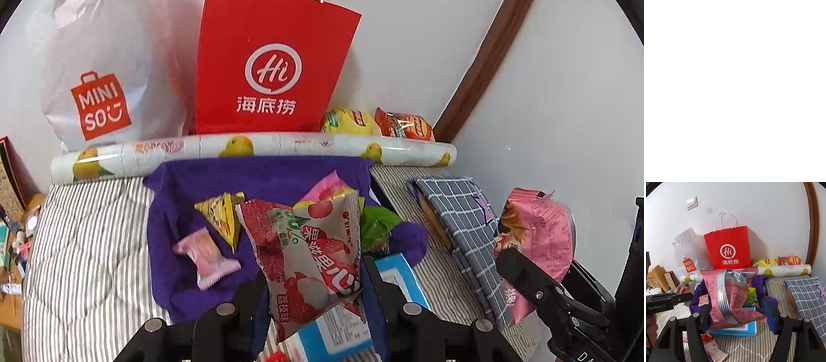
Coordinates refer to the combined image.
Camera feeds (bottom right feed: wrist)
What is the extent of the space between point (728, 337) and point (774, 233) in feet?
1.908

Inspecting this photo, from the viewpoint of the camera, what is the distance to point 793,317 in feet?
0.757

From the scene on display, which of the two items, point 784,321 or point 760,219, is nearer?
point 784,321

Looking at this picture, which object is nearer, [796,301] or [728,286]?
[728,286]

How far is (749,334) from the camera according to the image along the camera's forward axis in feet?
0.615

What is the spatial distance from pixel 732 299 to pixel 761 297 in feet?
0.942

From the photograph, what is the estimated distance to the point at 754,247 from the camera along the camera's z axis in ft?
1.738

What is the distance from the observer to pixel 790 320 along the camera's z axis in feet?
0.192

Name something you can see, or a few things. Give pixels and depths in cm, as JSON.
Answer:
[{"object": "pink packet", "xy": [729, 297], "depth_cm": 8.5}]

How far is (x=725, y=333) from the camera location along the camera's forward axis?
0.662ft

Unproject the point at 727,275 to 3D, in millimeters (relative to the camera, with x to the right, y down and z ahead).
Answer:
(-10, 4, 96)

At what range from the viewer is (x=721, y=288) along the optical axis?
87 mm

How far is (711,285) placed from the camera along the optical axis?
0.306 ft

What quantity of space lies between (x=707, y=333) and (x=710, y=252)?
1.310 feet

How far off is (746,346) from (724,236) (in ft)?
1.533

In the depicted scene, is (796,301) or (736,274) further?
(796,301)

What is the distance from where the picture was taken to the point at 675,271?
0.729m

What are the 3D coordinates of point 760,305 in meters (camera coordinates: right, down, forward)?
(0.093, 0.131, 0.305)
